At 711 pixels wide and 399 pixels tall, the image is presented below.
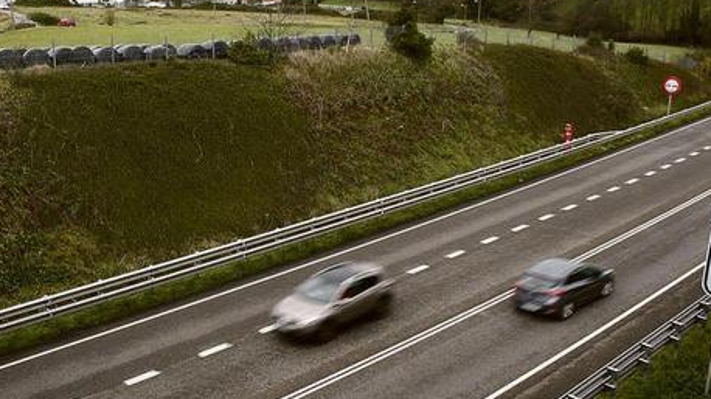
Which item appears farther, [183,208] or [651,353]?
[183,208]

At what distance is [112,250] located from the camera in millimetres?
23000

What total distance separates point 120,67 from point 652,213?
21081 millimetres

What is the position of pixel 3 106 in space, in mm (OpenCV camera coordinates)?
(-12073, -3210, 25356)

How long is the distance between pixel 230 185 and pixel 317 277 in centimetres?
992

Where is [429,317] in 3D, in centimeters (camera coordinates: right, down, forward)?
(179, 294, 1927)

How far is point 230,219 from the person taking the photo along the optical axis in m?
26.3

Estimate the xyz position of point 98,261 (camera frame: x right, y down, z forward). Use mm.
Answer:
(-7751, 1867, 22435)

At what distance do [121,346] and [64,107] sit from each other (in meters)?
13.0

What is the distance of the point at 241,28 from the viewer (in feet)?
171

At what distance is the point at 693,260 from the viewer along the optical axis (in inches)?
932

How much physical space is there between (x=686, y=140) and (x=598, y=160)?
21.4 feet

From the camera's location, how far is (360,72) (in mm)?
38072

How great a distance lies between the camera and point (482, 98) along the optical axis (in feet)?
138

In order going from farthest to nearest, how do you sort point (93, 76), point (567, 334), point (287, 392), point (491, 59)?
point (491, 59) → point (93, 76) → point (567, 334) → point (287, 392)

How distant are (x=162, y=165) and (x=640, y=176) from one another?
64.7 feet

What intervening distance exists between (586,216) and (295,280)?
38.4ft

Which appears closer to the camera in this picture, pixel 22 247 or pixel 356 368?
pixel 356 368

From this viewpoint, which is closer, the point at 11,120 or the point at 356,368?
the point at 356,368

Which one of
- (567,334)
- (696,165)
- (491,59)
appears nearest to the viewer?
(567,334)

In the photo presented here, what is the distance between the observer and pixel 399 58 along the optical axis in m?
41.1

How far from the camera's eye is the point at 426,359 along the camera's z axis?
17.2 m

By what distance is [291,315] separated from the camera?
58.0ft
